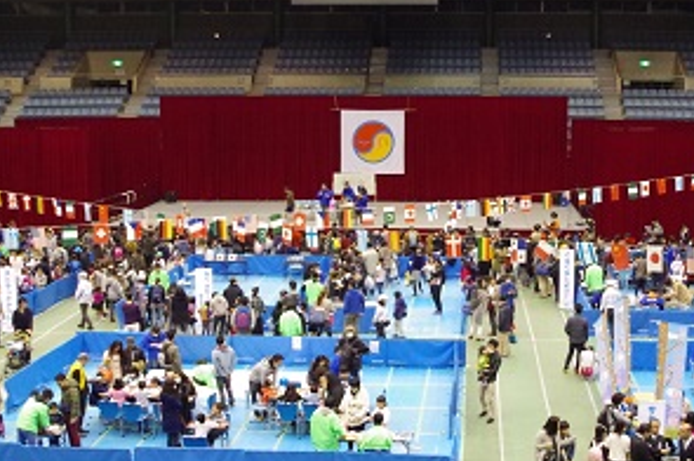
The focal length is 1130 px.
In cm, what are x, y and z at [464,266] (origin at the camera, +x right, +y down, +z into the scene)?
(284, 88, 2707)

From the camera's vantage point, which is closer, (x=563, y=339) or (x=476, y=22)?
(x=563, y=339)

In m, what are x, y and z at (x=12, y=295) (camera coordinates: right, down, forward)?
(-6.91, 1.34, 24.00)

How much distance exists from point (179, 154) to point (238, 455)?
2678cm

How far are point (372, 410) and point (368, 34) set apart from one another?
30.3 meters

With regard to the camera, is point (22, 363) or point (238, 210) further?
point (238, 210)

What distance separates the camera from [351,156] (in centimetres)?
4140

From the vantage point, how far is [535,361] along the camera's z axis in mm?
23039

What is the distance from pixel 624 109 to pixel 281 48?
14591 millimetres

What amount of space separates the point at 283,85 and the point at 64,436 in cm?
2839

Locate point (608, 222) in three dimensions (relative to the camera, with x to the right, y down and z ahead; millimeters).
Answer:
(8307, -260, 35410)

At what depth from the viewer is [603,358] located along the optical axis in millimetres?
18571

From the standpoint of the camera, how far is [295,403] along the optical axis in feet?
62.3

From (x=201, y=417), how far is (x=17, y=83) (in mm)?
31640

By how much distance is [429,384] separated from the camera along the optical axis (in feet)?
72.2

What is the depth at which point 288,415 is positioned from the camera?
19.4 metres

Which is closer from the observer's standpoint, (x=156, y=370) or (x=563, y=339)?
(x=156, y=370)

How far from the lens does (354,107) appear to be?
4103 cm

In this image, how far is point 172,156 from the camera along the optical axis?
42367mm

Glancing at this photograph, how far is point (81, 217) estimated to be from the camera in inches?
1450

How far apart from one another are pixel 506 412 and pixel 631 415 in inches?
128

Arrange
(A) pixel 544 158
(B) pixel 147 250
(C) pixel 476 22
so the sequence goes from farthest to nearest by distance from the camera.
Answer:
(C) pixel 476 22 > (A) pixel 544 158 > (B) pixel 147 250

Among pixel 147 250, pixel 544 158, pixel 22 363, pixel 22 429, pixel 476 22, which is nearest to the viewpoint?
pixel 22 429
